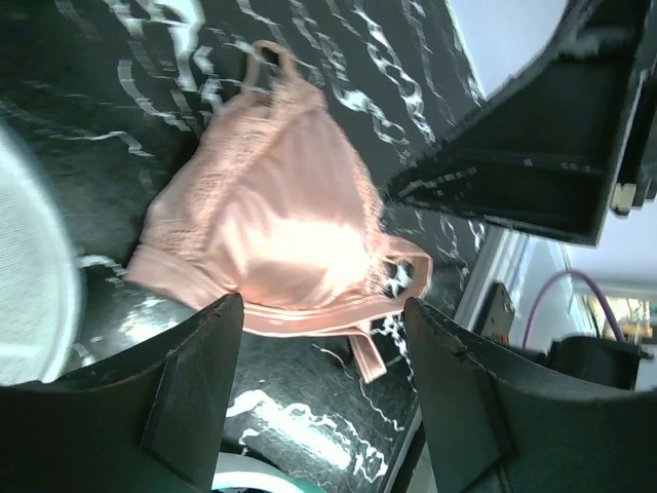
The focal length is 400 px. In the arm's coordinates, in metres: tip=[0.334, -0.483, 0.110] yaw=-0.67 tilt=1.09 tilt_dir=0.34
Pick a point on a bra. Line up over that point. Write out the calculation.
Bra: pixel (268, 218)
Going straight down, the gripper lands at: (223, 286)
Error right in the picture: about 0.015 m
Error up in the picture: about 0.035 m
Picture right, in the arm's axes = (cos(yaw), sin(yaw)) = (cos(-0.67), sin(-0.67)) = (0.784, -0.621)
Picture up, in the arm's axes = (-sin(yaw), cos(yaw)) = (0.621, 0.784)
Move = error right * picture right + error up * picture up = 0.015 * (0.784, -0.621) + 0.035 * (0.621, 0.784) = (0.033, 0.018) m
Goal = tip + move = (0.334, -0.483) + (0.033, 0.018) = (0.367, -0.465) m
Distance to move = sqrt(0.033^2 + 0.018^2) = 0.038 m
Already lined up (within 0.02 m)? 0.038 >= 0.02, so no
